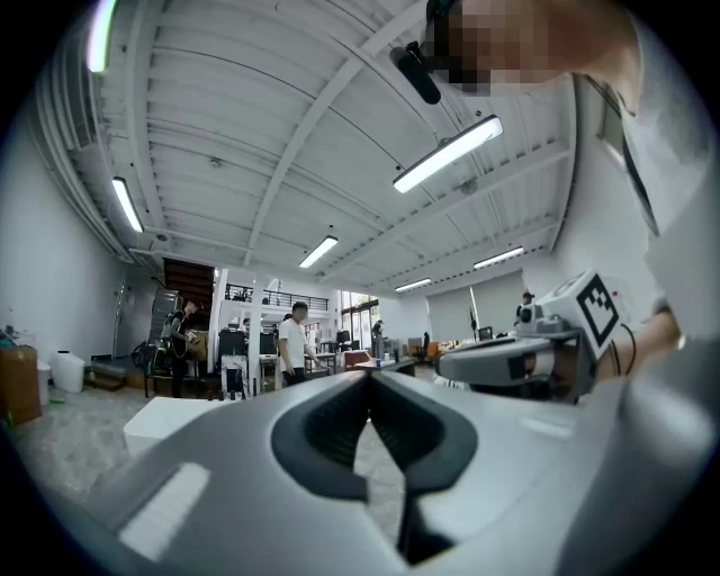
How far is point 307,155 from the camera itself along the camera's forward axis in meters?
1.426

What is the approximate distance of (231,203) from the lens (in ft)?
5.964

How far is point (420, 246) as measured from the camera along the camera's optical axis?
11.180ft

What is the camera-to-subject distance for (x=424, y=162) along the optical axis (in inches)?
50.63

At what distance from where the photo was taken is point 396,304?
5.608 metres

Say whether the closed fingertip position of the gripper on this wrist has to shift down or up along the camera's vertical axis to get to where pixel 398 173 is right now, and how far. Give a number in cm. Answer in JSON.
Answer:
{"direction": "up", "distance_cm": 138.5}

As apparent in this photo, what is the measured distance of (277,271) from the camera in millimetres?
3742

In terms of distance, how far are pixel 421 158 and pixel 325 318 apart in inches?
204.41

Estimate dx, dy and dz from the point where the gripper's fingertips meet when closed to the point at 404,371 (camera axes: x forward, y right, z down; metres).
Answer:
(2.184, 0.564, 1.157)

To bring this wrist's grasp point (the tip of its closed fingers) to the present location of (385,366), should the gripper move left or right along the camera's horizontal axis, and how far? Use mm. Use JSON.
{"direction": "right", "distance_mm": 244}

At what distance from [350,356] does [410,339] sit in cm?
199.3

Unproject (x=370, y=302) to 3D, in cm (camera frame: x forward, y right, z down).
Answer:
(532.3, 18.3, 42.8)

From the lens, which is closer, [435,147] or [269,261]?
[435,147]

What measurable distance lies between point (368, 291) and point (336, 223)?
2.833 metres

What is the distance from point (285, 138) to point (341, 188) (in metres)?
0.855

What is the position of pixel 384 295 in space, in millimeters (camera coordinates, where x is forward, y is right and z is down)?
(5227, 597, 212)

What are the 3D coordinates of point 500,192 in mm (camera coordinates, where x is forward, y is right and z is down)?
(1914, 1979, -1404)

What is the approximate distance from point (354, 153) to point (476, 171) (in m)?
1.478

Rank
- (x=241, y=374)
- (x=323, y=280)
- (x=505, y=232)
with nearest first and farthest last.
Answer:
(x=241, y=374) < (x=505, y=232) < (x=323, y=280)

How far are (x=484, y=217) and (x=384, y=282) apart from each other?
124.23 inches

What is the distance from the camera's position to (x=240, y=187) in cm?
163.1

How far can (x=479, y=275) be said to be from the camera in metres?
4.684

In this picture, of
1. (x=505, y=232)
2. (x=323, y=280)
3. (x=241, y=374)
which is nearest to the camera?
(x=241, y=374)

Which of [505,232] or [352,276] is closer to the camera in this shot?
[505,232]

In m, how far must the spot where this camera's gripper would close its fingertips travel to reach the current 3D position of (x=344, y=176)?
2.115

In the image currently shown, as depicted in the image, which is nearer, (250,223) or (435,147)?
(435,147)

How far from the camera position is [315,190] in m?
1.891
